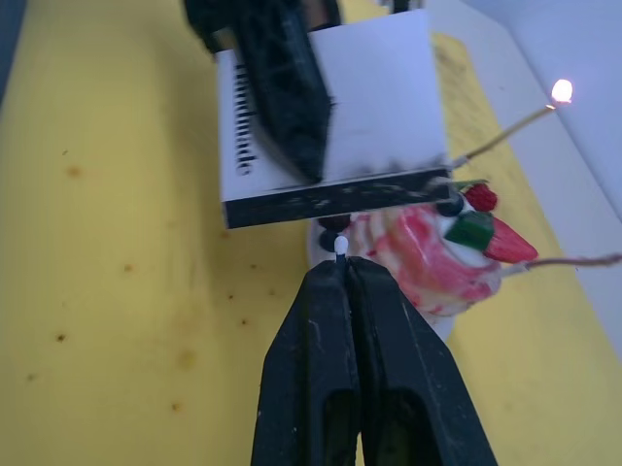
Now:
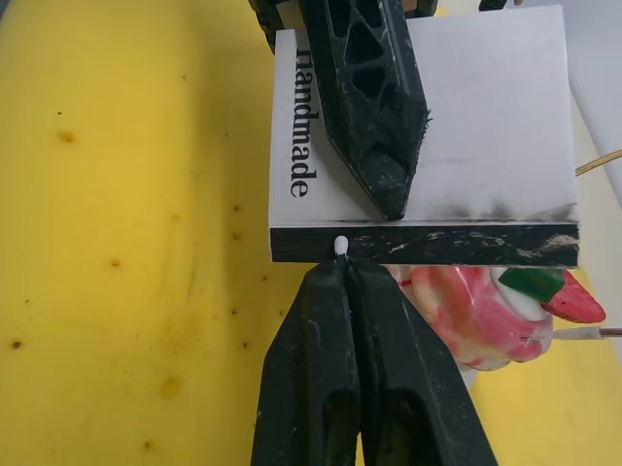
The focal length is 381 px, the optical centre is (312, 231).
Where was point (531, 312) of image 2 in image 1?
[474, 260]
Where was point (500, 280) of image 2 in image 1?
[444, 237]
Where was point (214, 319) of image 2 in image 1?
[215, 304]
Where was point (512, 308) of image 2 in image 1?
[458, 258]
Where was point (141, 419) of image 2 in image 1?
[166, 388]
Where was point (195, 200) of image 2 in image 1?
[186, 209]
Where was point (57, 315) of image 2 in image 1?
[87, 313]
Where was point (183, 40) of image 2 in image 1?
[156, 77]
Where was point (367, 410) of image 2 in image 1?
on the gripper
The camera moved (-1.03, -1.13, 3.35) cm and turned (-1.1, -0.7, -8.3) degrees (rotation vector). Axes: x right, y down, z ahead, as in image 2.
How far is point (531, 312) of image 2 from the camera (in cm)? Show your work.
Same point in image 1: (474, 260)
Lens distortion: small
Corrected for the turn = (474, 260) rotated by (1.1, 0.7, 8.3) degrees = (474, 276)
Parallax in x = 474 - 531 = -57 px
Pixels from centre = 474 - 312 = 162 px
Depth = (focal length * move right - pixels from centre * move ahead) / parallax = (381 * (-1.03) - 162 * 3.35) / (-57) = (-392.43 - 542.7) / (-57) = -935.13 / (-57) = 16.4 cm
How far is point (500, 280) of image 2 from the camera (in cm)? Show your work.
Same point in image 1: (444, 237)
Lens distortion: small
Corrected for the turn = (444, 237) rotated by (1.1, 0.7, 8.3) degrees = (447, 249)
Parallax in x = 447 - 500 = -53 px
Pixels from centre = 447 - 312 = 135 px
Depth = (focal length * move right - pixels from centre * move ahead) / parallax = (381 * (-1.03) - 135 * 3.35) / (-53) = (-392.43 - 452.25) / (-53) = -844.68 / (-53) = 15.9 cm
